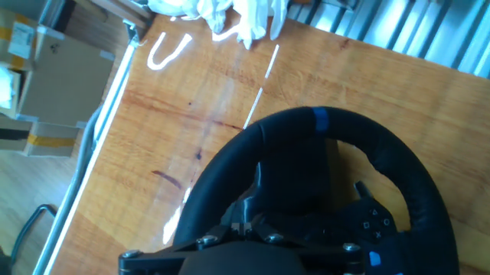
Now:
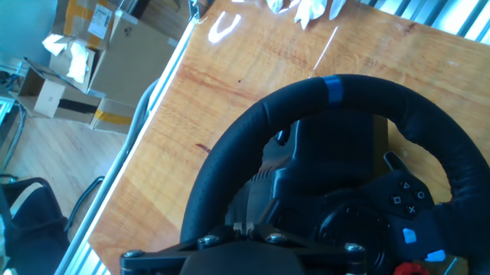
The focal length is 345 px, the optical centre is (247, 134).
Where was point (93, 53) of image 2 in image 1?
[17, 75]
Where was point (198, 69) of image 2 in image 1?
[145, 93]
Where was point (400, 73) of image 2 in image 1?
[341, 87]
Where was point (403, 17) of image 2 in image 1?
[338, 33]
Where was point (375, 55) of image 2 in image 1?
[316, 71]
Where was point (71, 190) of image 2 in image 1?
[10, 224]
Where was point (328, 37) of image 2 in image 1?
[271, 56]
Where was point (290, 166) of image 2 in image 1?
[257, 195]
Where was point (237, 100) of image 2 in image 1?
[190, 123]
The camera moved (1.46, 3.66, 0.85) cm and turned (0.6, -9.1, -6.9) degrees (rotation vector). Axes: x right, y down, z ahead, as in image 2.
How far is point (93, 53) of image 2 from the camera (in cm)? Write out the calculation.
In image 1: (17, 75)
Lens distortion: small
With the camera's turn undone = (17, 75) rotated by (-0.6, 9.1, 6.9) degrees = (97, 62)
Parallax in y = 62 - 53 = 9 px, too small to triangulate
Depth ~ 148.6 cm
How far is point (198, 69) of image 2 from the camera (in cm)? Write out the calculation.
In image 1: (145, 93)
Lens distortion: small
With the camera's turn undone = (145, 93) rotated by (-0.6, 9.1, 6.9) degrees = (208, 90)
Parallax in y = 90 - 69 = 21 px
Pixels from centre = 90 - 134 = -44 px
Depth = (focal length * move down - pixels from centre * move ahead) / parallax = (345 * 3.66 - (-44) * 0.85) / 21 = (1262.7 - (-37.4)) / 21 = 1300.1 / 21 = 61.9 cm
